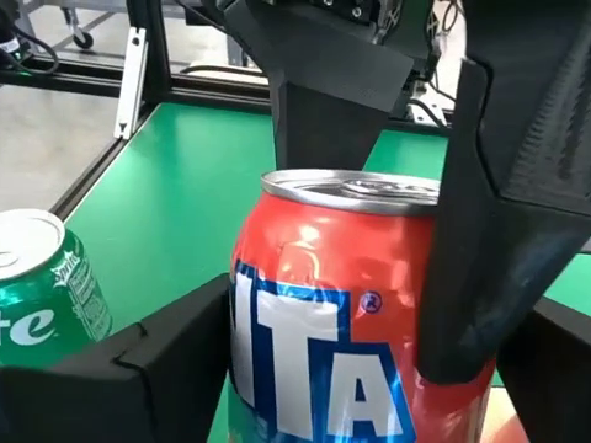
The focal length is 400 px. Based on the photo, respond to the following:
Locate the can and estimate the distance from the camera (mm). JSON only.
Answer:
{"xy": [331, 332], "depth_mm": 72}

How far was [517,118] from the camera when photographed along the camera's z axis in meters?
0.051

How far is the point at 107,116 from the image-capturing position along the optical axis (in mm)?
2236

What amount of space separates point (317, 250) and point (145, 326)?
3.4 centimetres

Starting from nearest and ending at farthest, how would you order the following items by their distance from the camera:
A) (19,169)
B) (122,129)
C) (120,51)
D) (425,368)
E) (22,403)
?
(22,403)
(425,368)
(122,129)
(19,169)
(120,51)

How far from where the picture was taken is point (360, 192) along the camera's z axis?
0.263 feet

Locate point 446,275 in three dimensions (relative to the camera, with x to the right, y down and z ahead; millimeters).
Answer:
(25, 9, 64)

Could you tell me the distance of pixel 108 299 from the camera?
349 mm

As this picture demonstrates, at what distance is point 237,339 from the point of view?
0.085 metres

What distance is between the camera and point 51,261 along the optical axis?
0.729ft

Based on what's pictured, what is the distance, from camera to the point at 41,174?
180.0cm

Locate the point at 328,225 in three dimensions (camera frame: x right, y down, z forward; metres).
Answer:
(0.006, 0.001, 0.075)

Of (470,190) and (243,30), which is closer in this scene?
(470,190)

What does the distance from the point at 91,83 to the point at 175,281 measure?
0.400 m

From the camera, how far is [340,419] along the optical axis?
7.3 cm

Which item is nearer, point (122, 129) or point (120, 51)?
point (122, 129)

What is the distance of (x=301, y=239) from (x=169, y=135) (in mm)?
514

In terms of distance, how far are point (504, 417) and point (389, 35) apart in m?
0.205
